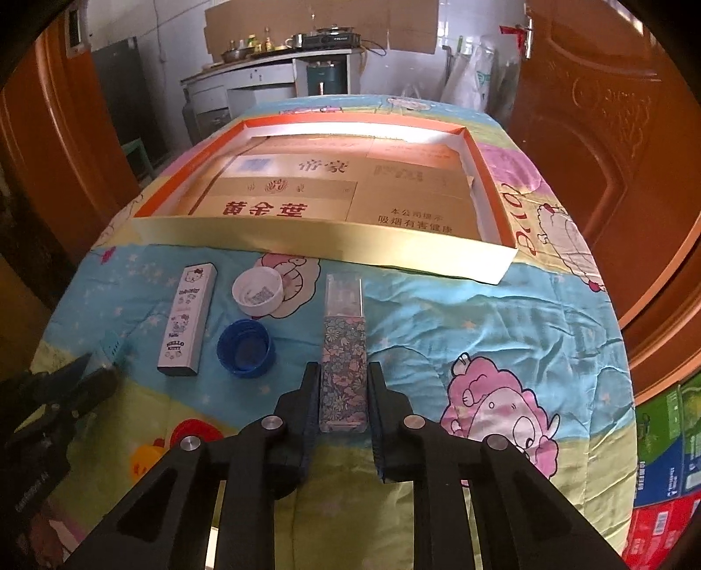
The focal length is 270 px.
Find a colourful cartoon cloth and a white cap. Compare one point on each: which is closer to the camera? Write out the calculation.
Colourful cartoon cloth: pixel (524, 359), depth ≈ 12.8 cm
White cap: pixel (256, 290), depth ≈ 15.4 cm
Comparison: 12.8 < 15.4
Answer: colourful cartoon cloth
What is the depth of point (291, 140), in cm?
29.5
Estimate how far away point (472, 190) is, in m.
0.219
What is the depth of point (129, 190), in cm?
25.9
